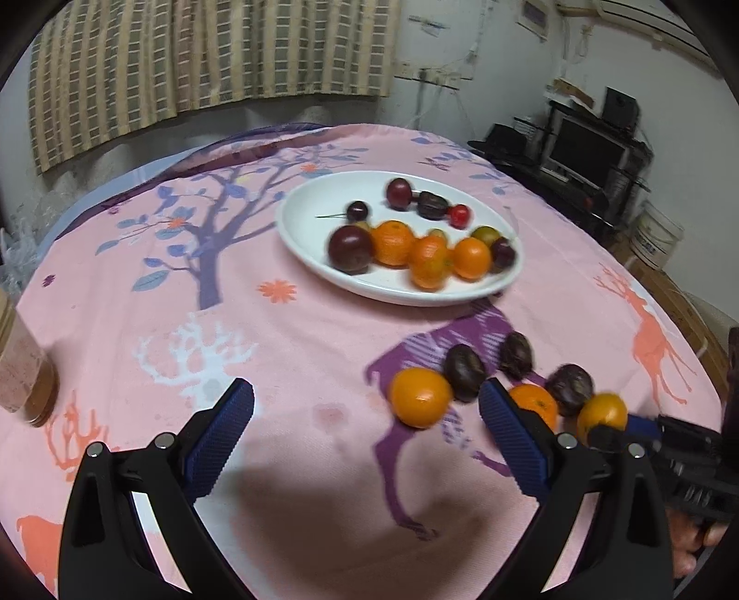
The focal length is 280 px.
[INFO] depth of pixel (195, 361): 0.17 m
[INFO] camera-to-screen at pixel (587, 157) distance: 0.95 m
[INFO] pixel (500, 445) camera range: 0.09 m
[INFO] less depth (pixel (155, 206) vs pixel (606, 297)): Pixel (606, 297)
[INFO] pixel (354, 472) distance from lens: 0.14 m
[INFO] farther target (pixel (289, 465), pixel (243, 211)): Pixel (243, 211)
